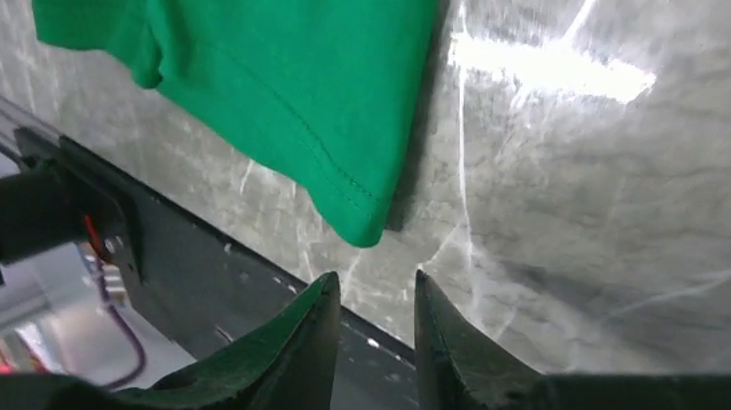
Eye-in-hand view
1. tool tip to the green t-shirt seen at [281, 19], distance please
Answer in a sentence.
The gap from the gripper tips to the green t-shirt seen at [281, 19] is around 3.9 inches.
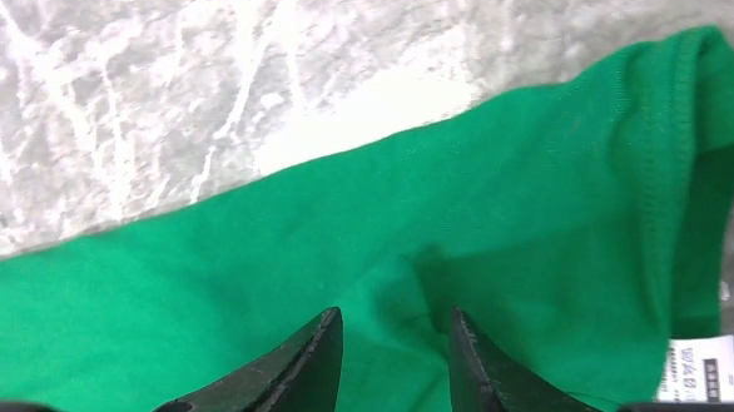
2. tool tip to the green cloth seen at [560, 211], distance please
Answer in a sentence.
The gap from the gripper tips to the green cloth seen at [560, 211] is around 2.5 inches.
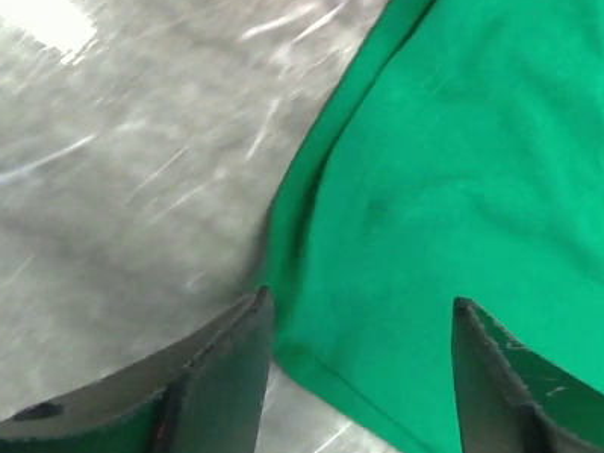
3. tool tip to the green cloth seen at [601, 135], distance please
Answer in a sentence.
The gap from the gripper tips to the green cloth seen at [601, 135] is around 6.1 inches.
